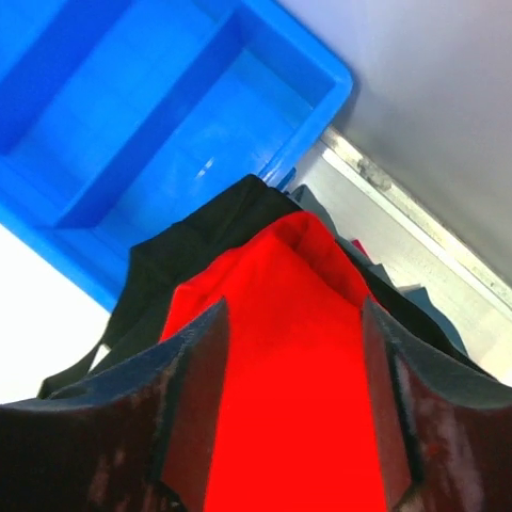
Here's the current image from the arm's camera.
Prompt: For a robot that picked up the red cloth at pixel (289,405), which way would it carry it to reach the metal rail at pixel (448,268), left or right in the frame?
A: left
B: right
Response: B

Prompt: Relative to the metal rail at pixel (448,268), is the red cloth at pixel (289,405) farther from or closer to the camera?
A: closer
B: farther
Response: A

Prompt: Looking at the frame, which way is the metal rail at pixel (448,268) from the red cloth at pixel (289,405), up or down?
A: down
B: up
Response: B

